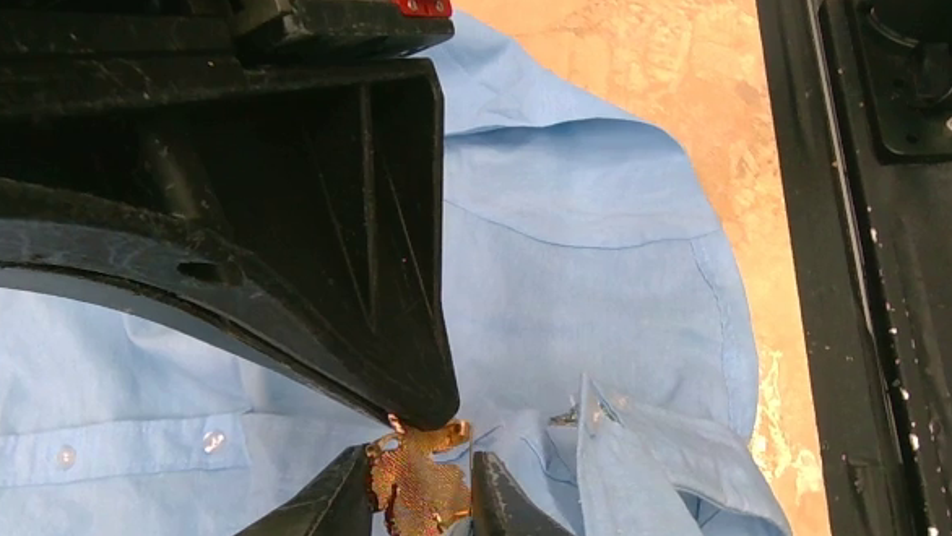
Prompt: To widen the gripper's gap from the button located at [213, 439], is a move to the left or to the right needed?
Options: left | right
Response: right

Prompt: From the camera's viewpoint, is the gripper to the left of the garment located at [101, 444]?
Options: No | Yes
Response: No

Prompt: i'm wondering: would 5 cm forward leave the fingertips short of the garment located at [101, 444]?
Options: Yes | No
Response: Yes

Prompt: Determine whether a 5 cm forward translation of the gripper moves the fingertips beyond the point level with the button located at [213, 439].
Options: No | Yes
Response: No

